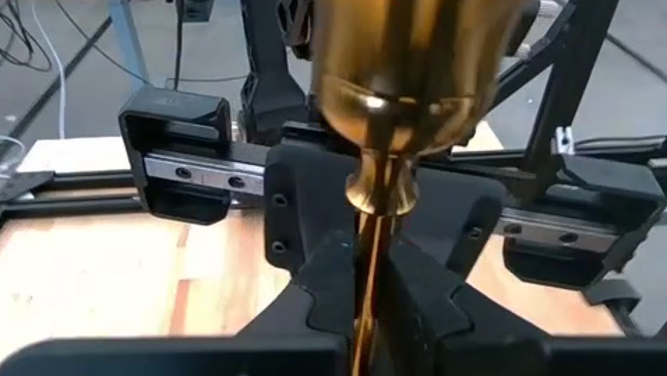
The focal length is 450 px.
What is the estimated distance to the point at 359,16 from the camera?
66 millimetres

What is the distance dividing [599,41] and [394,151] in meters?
0.549

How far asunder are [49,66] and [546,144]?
3086 mm

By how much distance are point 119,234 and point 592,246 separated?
550mm

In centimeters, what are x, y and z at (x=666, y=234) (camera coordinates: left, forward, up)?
(-114.7, 157.2, -15.8)

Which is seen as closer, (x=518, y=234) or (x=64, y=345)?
(x=64, y=345)

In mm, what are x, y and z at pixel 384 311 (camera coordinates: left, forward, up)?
(-10, 91, -24)

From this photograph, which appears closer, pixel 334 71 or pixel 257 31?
pixel 334 71

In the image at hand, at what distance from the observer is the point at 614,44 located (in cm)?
305.4

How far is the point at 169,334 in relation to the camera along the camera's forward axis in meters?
0.470

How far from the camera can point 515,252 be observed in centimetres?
17.6

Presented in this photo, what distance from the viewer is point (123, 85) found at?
263.2cm

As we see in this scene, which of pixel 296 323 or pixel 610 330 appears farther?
pixel 610 330

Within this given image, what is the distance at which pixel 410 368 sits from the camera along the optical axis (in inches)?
2.93

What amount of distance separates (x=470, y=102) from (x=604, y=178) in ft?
0.348

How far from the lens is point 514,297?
501mm

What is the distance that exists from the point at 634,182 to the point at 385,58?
0.127 metres

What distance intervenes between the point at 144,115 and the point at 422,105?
0.113m

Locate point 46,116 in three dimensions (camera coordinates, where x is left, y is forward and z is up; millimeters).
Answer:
(1574, 2417, 390)

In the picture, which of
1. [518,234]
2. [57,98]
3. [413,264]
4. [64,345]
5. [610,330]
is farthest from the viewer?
[57,98]

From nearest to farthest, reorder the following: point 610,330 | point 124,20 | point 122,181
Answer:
point 610,330, point 122,181, point 124,20

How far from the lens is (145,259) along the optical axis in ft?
1.778

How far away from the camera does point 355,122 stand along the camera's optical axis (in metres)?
0.076
